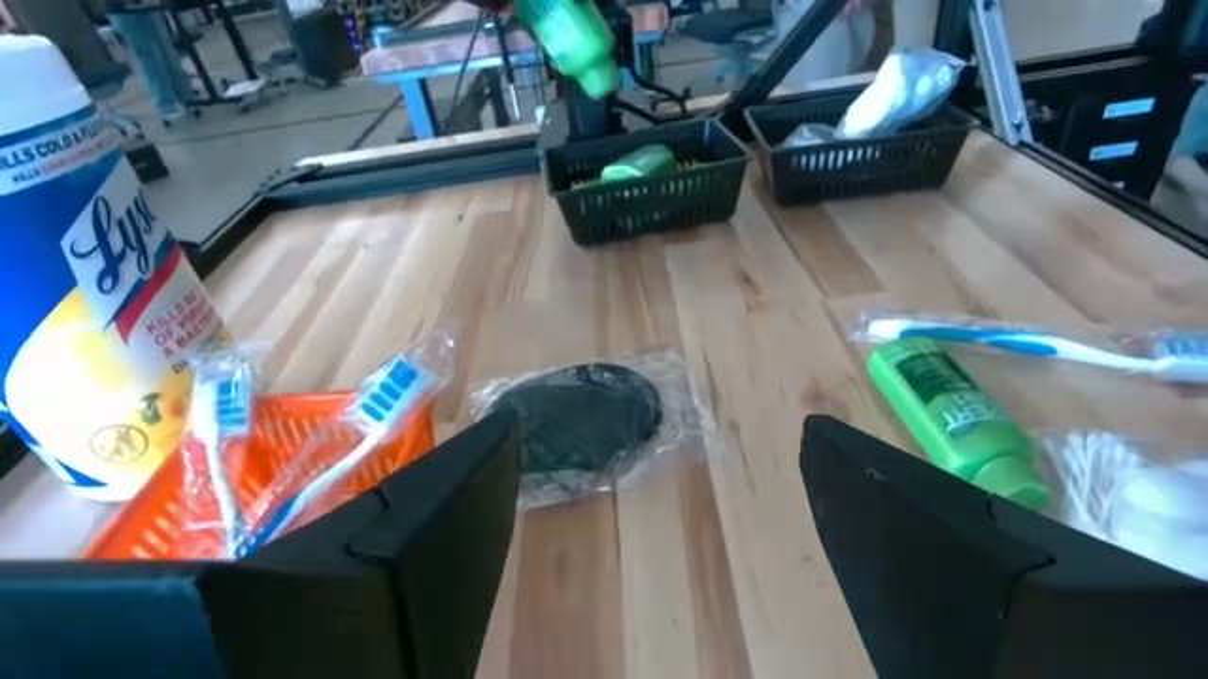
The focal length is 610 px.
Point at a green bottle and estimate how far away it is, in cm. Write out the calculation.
Position in the image: (971, 436)
Endpoints: (879, 347), (1037, 506)
Size in the image = sqrt((1037 - 879)^2 + (506 - 347)^2) = 224 px
Real size ≈ 9.9 cm
Depth = focal length * real size / size in the image = 610 * 9.9 / 224 = 27.0 cm
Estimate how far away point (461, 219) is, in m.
0.573
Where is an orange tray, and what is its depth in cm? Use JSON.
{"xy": [144, 536], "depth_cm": 24.1}
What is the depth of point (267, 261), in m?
0.563
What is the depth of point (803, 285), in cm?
40.3
